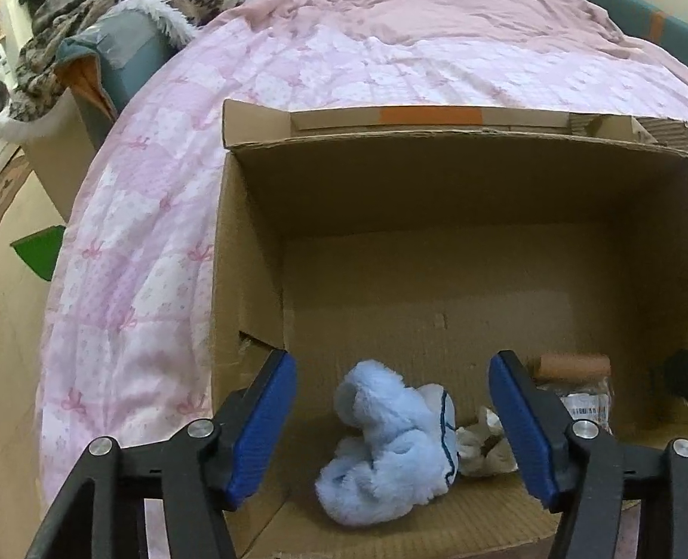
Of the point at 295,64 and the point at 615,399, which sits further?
the point at 295,64

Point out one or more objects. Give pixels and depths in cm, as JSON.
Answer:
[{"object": "pink quilt", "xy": [337, 55], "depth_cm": 59.5}, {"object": "blue plush", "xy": [385, 450], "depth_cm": 14.6}]

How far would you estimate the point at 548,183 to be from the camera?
0.19m

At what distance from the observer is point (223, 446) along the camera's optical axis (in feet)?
0.25

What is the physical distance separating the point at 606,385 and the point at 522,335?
0.242 ft

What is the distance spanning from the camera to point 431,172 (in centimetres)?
18.2

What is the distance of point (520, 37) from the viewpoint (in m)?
0.75

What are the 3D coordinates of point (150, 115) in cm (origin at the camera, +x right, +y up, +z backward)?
(-22.9, 18.1, -35.1)

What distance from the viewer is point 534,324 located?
0.730ft

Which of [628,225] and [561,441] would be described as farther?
[628,225]

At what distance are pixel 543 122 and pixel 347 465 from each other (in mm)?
343

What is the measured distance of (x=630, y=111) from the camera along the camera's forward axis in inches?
17.98

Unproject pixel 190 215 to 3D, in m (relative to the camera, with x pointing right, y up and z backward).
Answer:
(-0.146, 0.057, -0.323)

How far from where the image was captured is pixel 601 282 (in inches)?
8.88

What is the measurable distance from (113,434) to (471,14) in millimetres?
1236

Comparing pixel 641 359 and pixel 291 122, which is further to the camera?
pixel 291 122

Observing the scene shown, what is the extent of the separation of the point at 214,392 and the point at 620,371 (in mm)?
257

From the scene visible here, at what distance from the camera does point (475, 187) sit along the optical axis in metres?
0.20
